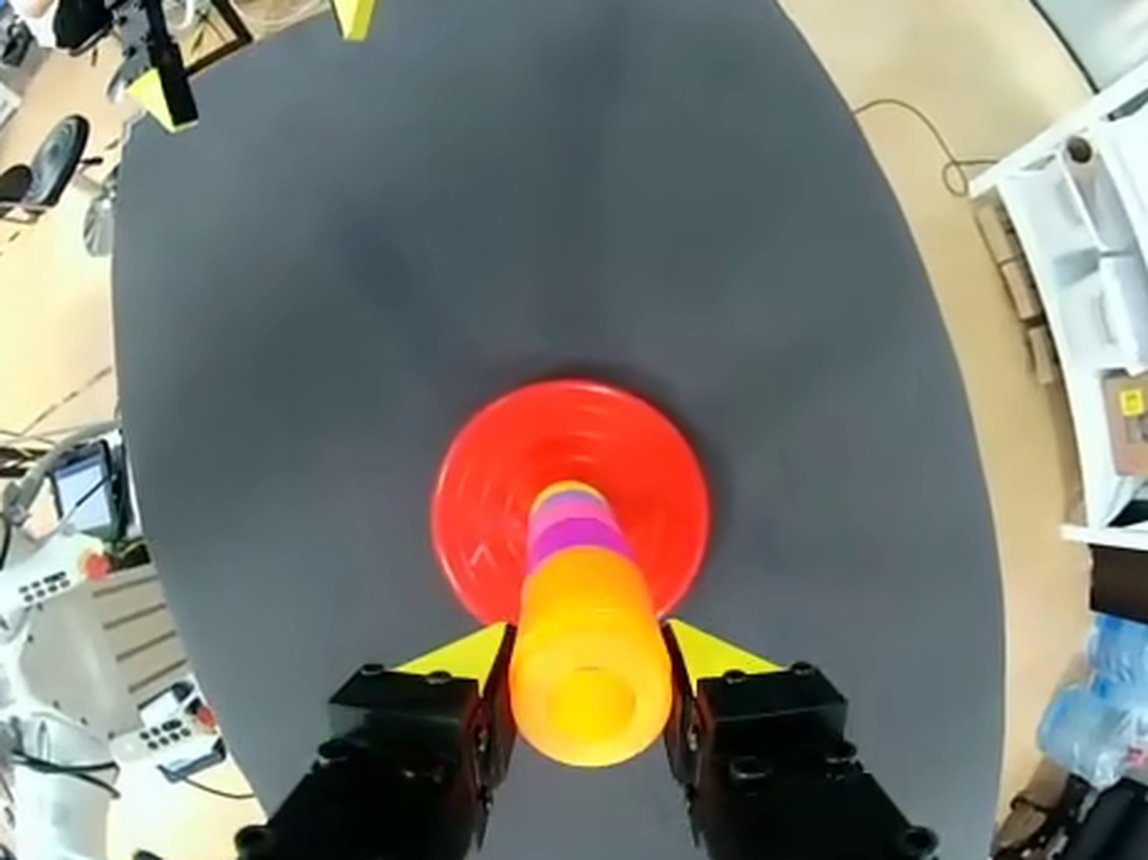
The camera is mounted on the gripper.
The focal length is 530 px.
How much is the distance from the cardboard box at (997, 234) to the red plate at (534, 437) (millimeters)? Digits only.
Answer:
1474
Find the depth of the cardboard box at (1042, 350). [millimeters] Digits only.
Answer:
1021
